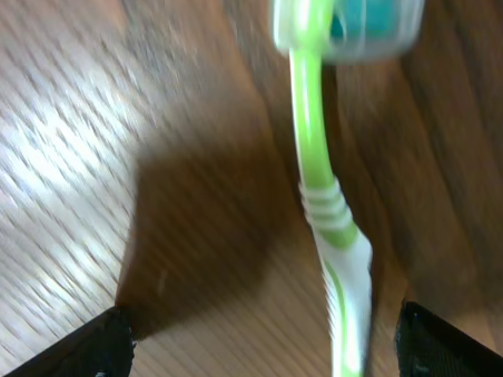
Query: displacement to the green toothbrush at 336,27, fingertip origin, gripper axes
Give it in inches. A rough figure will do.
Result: 1 inch right, 3 inches up and 0 inches forward
